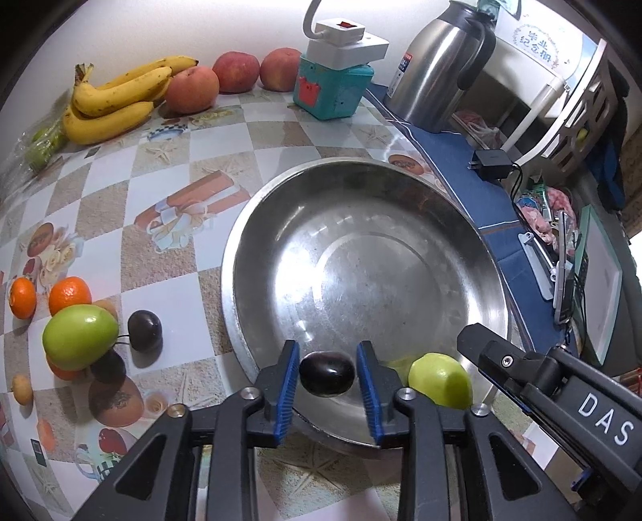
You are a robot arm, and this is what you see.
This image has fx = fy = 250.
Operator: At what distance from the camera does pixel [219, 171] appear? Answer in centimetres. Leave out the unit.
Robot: 19.8
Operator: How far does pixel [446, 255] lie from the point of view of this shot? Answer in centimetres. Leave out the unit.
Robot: 22.3
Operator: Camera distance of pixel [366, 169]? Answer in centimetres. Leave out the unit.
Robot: 20.3
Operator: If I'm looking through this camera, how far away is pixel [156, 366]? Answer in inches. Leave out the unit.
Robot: 5.0
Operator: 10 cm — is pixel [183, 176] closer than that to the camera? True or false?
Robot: false
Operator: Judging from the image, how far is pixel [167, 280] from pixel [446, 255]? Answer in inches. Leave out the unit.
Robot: 9.7
